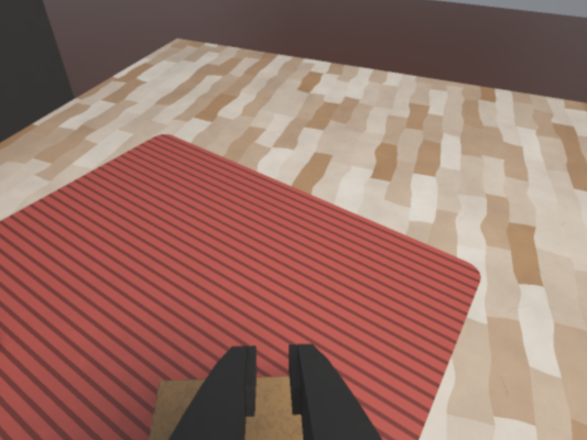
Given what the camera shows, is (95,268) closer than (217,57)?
Yes

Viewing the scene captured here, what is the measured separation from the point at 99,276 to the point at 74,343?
0.199 feet

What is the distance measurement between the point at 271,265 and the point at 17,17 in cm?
79.1

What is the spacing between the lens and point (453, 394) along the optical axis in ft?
0.906

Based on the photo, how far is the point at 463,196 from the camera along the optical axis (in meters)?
0.435

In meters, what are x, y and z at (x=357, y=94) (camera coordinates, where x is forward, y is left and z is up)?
(0.609, -0.095, 0.189)

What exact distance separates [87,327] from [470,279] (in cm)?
30.3

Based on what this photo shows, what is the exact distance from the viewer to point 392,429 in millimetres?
256

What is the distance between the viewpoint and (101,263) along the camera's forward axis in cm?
34.3

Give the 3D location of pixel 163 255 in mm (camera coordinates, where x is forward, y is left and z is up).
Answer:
(353, 112, -31)

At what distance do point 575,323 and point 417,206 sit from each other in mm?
163

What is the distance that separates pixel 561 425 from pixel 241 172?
0.342 metres

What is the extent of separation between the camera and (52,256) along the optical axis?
1.136 ft

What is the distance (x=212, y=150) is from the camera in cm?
48.1

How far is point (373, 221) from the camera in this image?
397 millimetres

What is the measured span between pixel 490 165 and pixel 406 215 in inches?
5.89

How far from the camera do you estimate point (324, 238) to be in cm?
37.7

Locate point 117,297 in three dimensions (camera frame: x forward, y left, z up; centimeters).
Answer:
(31.9, 13.7, -6.0)

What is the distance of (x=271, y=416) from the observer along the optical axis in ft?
0.698
